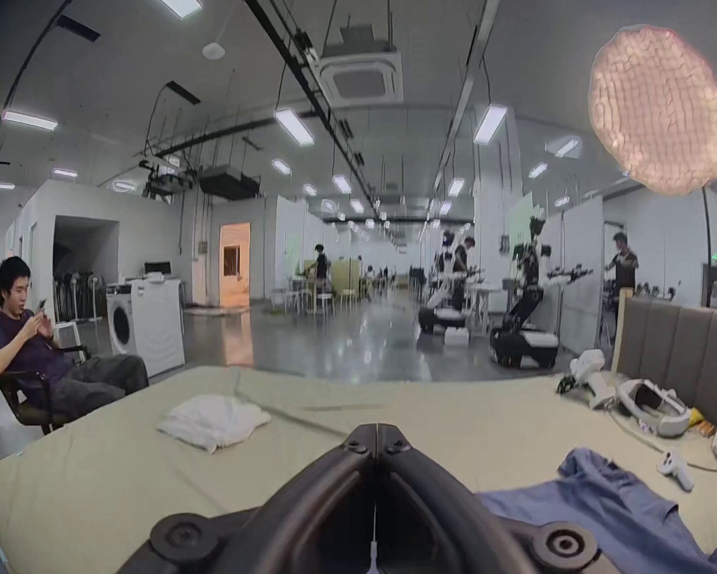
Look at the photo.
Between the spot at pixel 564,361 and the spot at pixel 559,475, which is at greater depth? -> The spot at pixel 564,361 is farther.
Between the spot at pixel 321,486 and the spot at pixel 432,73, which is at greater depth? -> The spot at pixel 432,73 is farther.
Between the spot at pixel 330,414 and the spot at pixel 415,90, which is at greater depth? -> The spot at pixel 415,90 is farther.
